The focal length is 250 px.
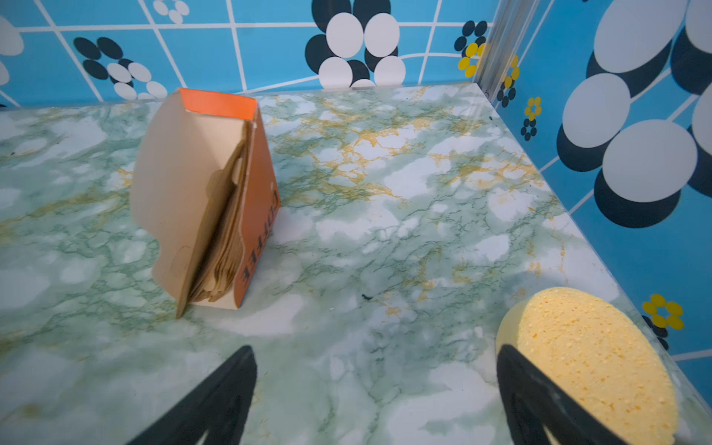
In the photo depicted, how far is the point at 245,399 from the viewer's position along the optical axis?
0.09m

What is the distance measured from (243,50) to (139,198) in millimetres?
300

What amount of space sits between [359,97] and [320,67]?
0.280 ft

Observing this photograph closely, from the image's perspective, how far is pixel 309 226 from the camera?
0.26 m

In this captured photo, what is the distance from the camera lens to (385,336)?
0.668 ft

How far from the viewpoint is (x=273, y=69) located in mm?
386

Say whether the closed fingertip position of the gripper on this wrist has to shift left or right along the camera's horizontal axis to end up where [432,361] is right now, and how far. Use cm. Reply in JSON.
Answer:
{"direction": "right", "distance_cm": 4.5}

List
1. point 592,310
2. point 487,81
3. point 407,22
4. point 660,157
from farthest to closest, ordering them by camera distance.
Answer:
point 487,81 > point 407,22 > point 660,157 > point 592,310

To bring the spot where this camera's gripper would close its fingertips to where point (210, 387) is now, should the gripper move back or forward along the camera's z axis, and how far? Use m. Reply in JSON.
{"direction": "back", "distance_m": 0.026}

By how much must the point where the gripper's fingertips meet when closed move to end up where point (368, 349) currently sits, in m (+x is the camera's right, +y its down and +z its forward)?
(-0.006, 0.049, 0.104)

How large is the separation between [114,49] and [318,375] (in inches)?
18.46

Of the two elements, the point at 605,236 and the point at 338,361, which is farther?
the point at 605,236

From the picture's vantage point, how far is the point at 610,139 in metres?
0.28

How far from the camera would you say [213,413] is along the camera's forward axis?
0.07 meters

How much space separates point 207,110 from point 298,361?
0.610 feet

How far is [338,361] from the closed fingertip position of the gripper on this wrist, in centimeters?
11.6

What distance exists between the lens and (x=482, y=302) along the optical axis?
224 mm

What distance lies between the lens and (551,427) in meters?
0.07

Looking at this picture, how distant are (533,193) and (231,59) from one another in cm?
45.0

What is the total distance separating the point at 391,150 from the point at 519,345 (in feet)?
0.77

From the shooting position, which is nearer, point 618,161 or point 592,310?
point 592,310

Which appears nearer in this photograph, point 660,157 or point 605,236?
point 660,157

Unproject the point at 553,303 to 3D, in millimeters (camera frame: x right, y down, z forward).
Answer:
(136, 63, 192)

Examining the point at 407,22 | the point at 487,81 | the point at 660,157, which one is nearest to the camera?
the point at 660,157

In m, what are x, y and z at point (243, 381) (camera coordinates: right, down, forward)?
(-0.045, 0.053, 0.084)

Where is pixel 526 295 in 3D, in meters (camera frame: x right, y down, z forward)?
(0.137, 0.068, 0.229)

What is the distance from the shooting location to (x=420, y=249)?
24.9 centimetres
